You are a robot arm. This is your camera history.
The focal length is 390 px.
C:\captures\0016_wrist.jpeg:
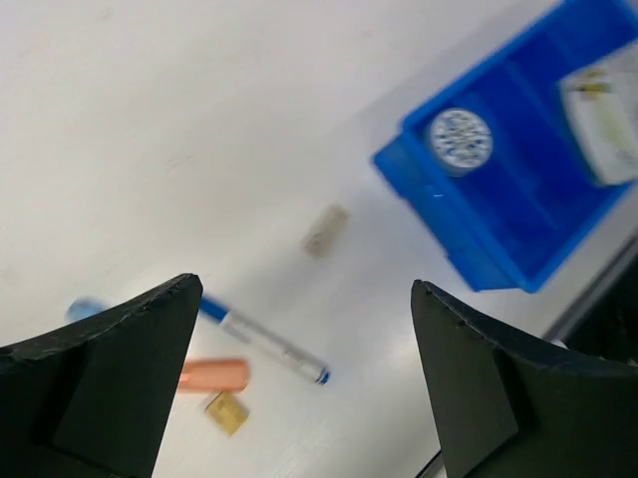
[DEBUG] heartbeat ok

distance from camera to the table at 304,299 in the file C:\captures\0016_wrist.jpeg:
38.3 cm
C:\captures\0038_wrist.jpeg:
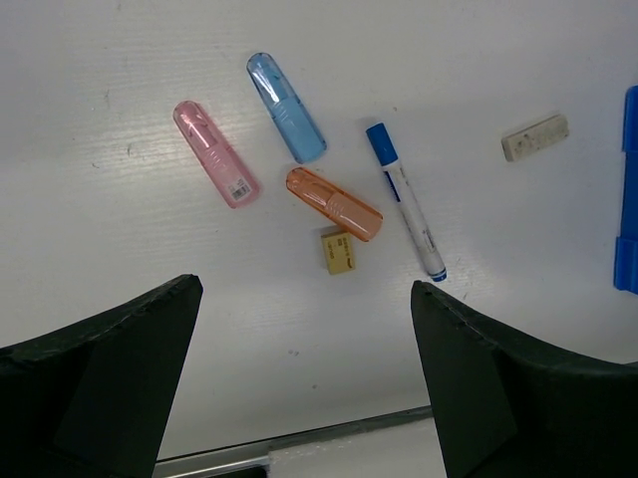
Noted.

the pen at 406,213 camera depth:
32.2 cm
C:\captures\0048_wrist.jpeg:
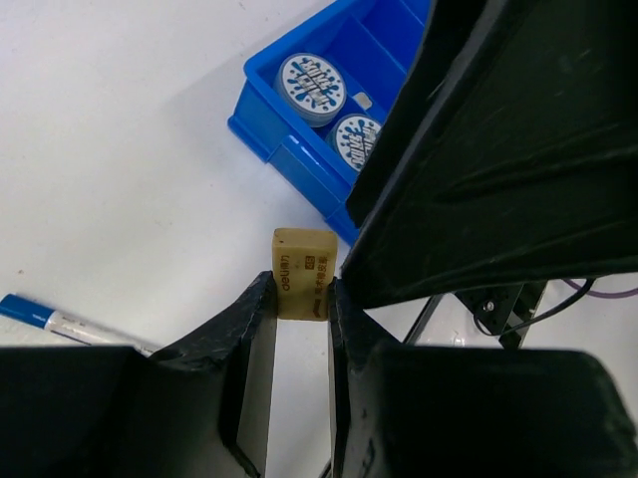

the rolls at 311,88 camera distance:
33.9 cm
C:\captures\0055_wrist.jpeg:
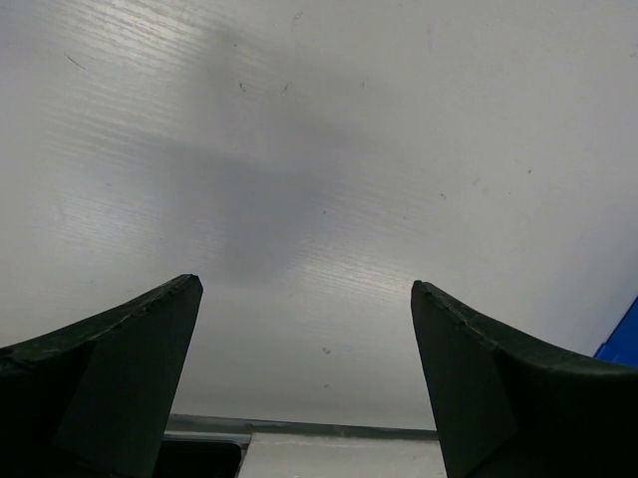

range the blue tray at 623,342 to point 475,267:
22.1 cm
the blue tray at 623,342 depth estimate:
41.3 cm
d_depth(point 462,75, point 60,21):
6.5 cm
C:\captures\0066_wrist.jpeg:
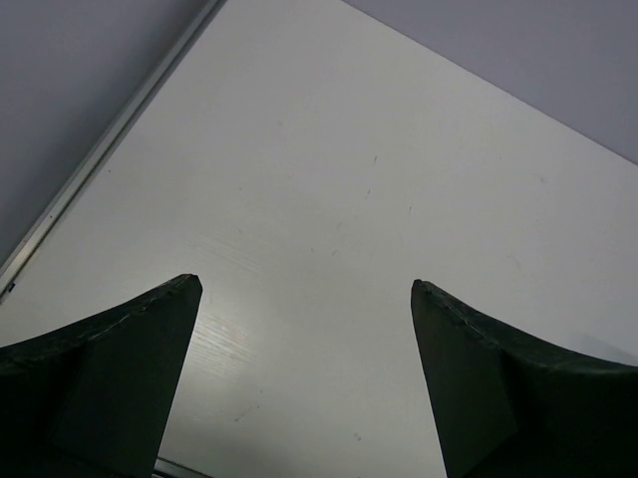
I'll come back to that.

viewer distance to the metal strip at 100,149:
45.6 cm
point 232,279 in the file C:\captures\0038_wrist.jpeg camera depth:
32.1 cm
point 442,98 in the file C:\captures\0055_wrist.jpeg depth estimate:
26.8 cm
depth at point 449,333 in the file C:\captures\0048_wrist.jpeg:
42.0 cm
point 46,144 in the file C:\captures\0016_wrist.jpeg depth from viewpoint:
35.1 cm
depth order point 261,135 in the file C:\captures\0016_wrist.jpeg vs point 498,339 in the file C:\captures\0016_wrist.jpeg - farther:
point 261,135 in the file C:\captures\0016_wrist.jpeg
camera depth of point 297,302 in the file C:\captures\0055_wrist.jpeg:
30.7 cm
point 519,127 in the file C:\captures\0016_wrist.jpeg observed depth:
45.0 cm
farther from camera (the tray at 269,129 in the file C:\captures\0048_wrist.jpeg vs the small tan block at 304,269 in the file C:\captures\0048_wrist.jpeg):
the tray
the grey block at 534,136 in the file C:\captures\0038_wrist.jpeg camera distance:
32.6 cm
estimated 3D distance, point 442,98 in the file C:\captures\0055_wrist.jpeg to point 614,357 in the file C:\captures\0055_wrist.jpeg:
35.3 cm
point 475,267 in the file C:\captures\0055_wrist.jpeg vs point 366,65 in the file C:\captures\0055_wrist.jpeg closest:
point 366,65 in the file C:\captures\0055_wrist.jpeg
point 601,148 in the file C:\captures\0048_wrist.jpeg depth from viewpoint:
7.6 cm
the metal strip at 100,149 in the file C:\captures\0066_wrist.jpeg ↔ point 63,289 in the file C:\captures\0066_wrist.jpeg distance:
16.8 cm
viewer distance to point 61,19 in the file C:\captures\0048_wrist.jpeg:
33.9 cm
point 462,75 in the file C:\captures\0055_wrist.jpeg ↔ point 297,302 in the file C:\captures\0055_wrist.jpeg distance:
20.2 cm
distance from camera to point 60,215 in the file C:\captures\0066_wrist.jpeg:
42.1 cm
